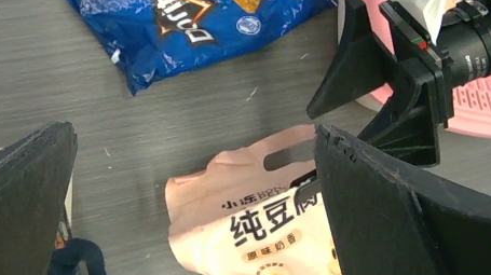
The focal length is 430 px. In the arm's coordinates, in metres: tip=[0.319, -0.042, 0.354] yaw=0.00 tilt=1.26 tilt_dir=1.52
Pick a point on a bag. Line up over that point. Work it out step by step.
Bag: pixel (248, 230)
Going straight down, the gripper lands at: (148, 209)
Offset right in the image ≈ 0.076 m
Offset up in the image ≈ -0.025 m
Image right, in the arm's axes = (cos(yaw), sin(yaw)) = (cos(0.00), sin(0.00)) = (1.000, 0.000)
Image up, in the arm's axes = (-sin(yaw), cos(yaw)) = (0.000, 1.000)
Move = offset right * image right + offset up * image up = 0.076 * (1.000, 0.000) + (-0.025) * (0.000, 1.000) = (0.076, -0.025) m
Goal = tip + move = (0.319, -0.042) + (0.076, -0.025) = (0.395, -0.067) m
Length of the move = sqrt(0.076^2 + (-0.025)^2) = 0.080 m
Lined up before moving (within 0.02 m)? 0.080 >= 0.02, so no
